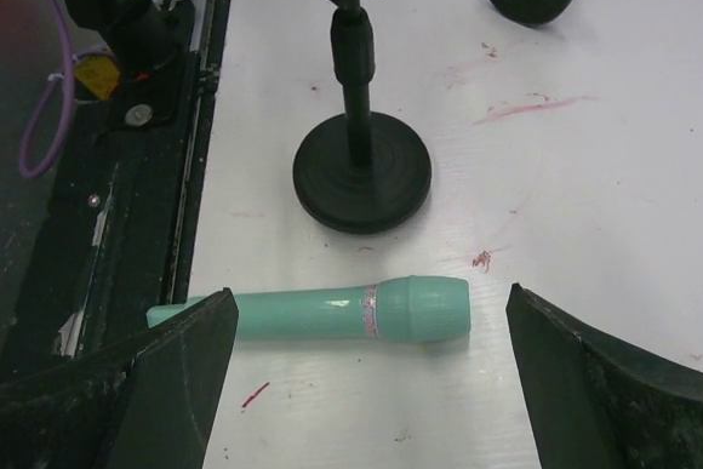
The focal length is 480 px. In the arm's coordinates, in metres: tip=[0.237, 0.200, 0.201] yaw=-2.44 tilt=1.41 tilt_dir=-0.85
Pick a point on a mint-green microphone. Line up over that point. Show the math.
Mint-green microphone: at (407, 309)
Where the gripper would land: (409, 416)
Error right in the image ≈ 0.002 m
Error up in the image ≈ 0.057 m
Image right, in the arm's axes = (cos(yaw), sin(yaw)) = (cos(-2.44), sin(-2.44)) = (-0.764, -0.645)
Image up, in the arm's axes = (-sin(yaw), cos(yaw)) = (0.645, -0.764)
Move = error right × image right + error up × image up = 0.002 × (-0.764, -0.645) + 0.057 × (0.645, -0.764) = (0.035, -0.045) m
New position = tip + move = (0.237, 0.200) + (0.035, -0.045) = (0.272, 0.155) m
Distance to move = √(0.035² + (-0.045)²) = 0.057 m
Lined up before the move (within 0.02 m)? 0.057 ≥ 0.02, so no
